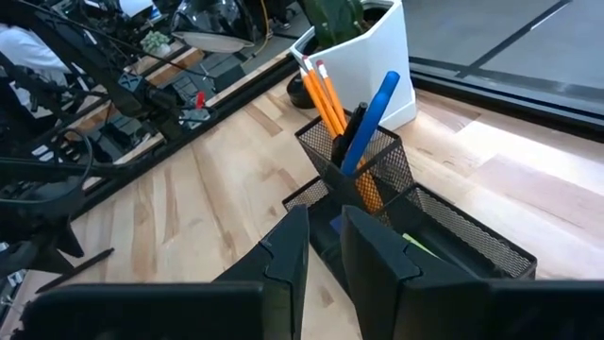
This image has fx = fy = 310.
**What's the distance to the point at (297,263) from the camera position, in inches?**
~2.6 in

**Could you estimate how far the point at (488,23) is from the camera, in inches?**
~85.5 in

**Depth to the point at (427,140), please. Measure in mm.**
~366 mm

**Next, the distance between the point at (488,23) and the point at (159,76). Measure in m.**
~2.223 m

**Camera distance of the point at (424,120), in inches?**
~15.6 in

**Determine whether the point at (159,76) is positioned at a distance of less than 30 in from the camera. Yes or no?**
no

